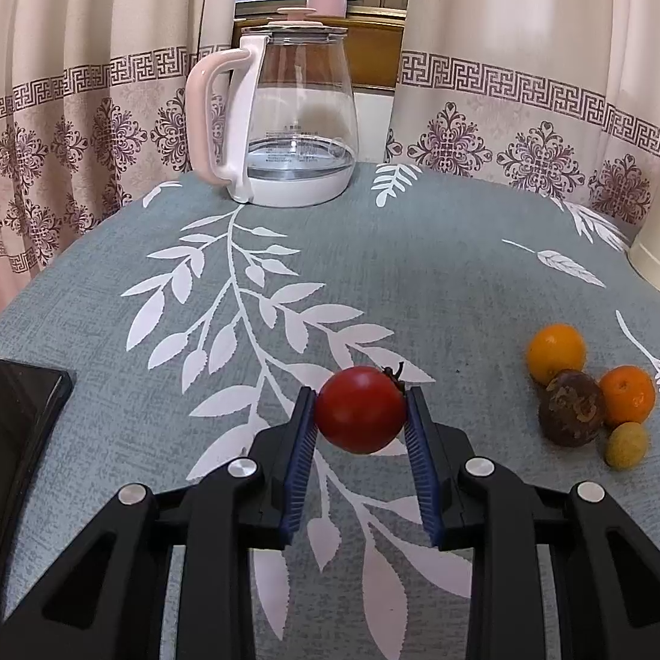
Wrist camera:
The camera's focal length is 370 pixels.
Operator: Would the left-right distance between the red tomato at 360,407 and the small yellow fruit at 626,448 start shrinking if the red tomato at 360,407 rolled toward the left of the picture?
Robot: No
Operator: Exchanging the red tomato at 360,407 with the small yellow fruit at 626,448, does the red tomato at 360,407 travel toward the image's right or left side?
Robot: Right
